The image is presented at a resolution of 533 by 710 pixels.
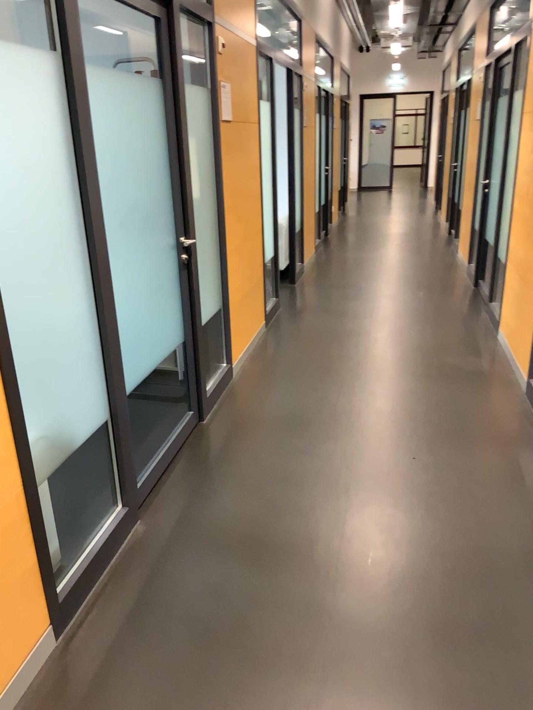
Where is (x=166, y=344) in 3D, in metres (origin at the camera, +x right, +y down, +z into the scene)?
(-0.47, -0.02, 2.82)

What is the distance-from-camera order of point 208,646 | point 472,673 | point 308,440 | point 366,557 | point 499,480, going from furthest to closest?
1. point 308,440
2. point 499,480
3. point 366,557
4. point 208,646
5. point 472,673

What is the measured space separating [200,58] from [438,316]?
2.82 m

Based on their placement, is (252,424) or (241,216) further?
(241,216)

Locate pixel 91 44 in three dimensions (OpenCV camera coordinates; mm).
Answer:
(-1070, -1866, 3627)

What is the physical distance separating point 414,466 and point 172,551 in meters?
1.20

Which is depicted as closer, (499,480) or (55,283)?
(55,283)

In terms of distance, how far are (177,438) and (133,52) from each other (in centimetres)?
238

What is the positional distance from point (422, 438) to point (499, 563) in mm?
940

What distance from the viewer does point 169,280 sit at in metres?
2.81

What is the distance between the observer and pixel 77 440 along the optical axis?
6.63ft

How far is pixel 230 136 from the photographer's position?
3730mm

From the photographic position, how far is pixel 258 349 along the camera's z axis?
433cm

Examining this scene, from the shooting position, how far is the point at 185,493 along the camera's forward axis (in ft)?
8.59

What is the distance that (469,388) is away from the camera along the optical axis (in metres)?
3.60

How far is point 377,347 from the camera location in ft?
14.2

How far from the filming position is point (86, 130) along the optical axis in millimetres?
1926

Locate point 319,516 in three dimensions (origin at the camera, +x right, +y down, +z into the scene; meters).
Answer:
(0.22, 0.70, 2.43)

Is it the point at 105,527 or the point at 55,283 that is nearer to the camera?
the point at 55,283

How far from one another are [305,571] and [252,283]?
8.04ft

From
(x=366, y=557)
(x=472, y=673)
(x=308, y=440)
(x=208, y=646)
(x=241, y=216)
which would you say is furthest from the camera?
(x=241, y=216)

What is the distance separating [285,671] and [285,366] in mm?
2441

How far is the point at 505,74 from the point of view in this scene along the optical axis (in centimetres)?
435
